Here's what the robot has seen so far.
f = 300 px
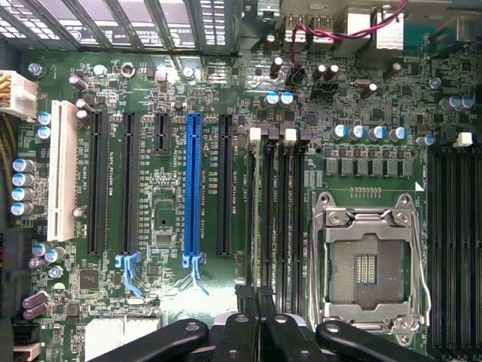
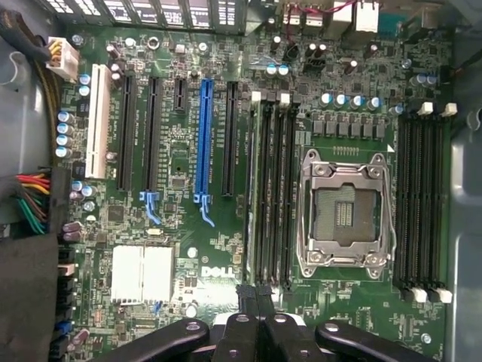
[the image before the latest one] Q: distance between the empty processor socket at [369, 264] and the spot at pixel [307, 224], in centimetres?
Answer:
around 5.0 cm
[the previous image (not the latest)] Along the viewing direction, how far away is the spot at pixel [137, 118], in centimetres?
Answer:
around 19.5 cm
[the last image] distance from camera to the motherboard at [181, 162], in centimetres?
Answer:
around 24.0 cm
